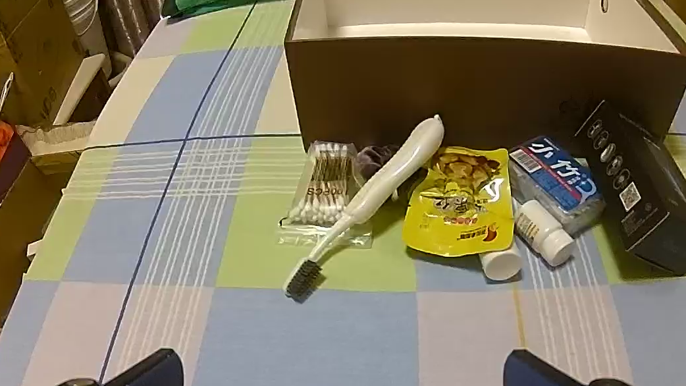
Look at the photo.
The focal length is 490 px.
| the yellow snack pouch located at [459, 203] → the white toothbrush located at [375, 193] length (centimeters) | 6.1 |
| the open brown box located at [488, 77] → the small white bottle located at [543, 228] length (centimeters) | 12.3 |
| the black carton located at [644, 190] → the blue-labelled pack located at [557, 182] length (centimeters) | 7.5 |
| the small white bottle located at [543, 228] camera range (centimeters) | 33.3 |
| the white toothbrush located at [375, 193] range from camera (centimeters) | 35.4 |
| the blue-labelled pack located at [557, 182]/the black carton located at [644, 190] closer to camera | black carton |
